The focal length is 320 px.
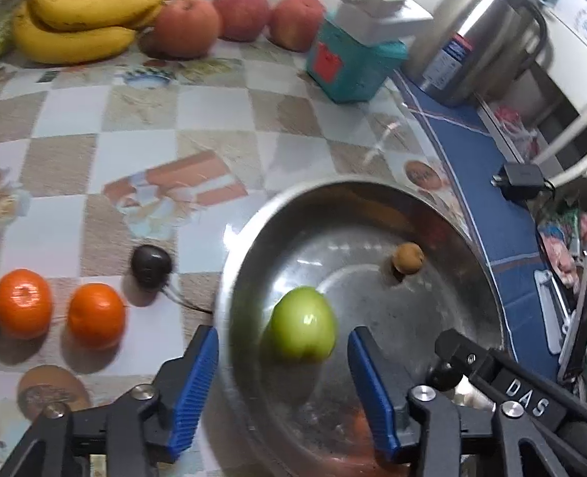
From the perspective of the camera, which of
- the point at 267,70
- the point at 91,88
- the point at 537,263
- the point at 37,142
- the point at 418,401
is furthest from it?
the point at 537,263

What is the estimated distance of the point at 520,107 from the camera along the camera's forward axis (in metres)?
0.499

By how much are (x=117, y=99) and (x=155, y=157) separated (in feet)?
0.268

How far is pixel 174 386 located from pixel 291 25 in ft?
1.249

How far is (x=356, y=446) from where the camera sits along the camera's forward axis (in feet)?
0.557

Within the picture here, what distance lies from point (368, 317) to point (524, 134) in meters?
0.541

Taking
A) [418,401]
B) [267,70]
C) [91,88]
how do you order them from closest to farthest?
[418,401]
[91,88]
[267,70]

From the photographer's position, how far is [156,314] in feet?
0.556

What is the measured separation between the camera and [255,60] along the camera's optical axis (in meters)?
0.312

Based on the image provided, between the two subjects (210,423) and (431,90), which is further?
(431,90)

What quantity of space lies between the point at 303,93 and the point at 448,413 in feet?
1.027

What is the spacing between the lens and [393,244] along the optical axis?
0.821 ft

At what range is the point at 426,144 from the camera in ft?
1.124

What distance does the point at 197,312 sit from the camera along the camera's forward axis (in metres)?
0.179

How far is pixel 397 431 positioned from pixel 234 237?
166 millimetres

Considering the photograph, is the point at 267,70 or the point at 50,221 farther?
the point at 267,70

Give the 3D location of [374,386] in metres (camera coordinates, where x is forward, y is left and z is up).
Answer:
(0.083, -0.024, -0.043)

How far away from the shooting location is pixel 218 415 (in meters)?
0.155

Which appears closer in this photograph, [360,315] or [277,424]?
[277,424]

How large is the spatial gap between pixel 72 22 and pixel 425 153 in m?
0.410

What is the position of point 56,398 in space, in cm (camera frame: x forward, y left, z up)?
(12.4, 13.5, -9.1)

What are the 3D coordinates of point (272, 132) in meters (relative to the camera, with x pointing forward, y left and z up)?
(0.262, 0.018, 0.092)

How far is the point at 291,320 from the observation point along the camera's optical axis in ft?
0.508
